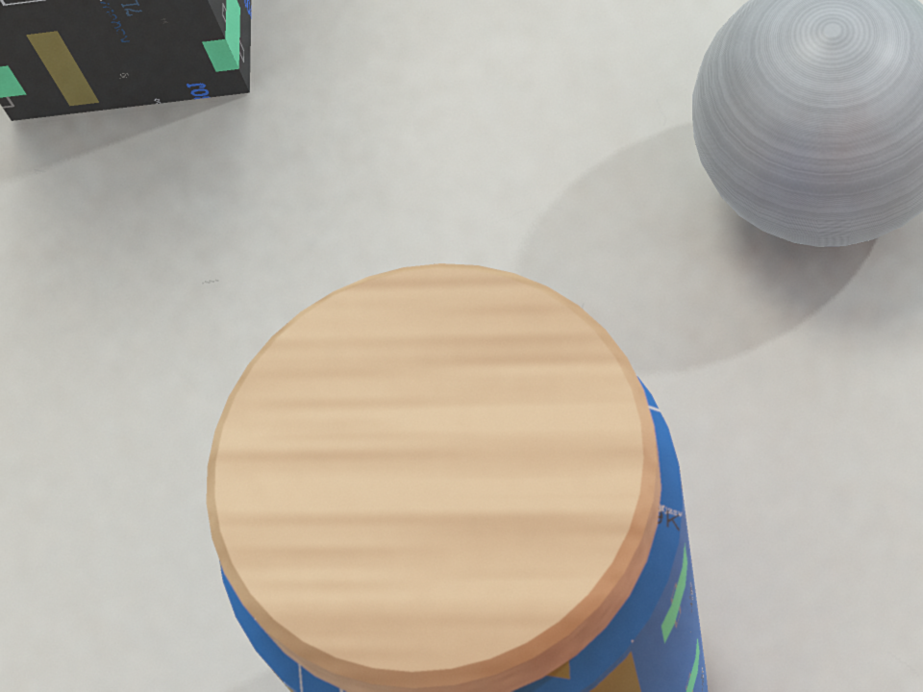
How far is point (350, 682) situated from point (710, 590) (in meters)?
0.170

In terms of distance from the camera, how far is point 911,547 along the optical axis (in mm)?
441

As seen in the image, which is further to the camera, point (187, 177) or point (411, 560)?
point (187, 177)

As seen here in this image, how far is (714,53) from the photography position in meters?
0.447

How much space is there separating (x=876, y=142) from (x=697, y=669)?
0.131m

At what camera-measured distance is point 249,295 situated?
49.9cm

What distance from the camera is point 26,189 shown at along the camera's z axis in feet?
1.721

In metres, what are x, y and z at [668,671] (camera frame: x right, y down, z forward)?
(0.038, 0.059, 0.339)

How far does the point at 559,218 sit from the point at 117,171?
0.126m

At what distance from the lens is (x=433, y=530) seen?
0.969 ft

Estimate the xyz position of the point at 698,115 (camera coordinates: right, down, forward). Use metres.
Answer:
(0.057, -0.056, 0.452)

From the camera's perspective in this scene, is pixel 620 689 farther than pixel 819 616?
No

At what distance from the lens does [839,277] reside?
0.474m

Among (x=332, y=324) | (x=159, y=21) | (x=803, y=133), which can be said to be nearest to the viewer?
(x=332, y=324)

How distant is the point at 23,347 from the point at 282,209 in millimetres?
79

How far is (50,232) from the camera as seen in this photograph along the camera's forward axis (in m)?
0.517

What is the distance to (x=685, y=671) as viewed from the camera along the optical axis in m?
0.356
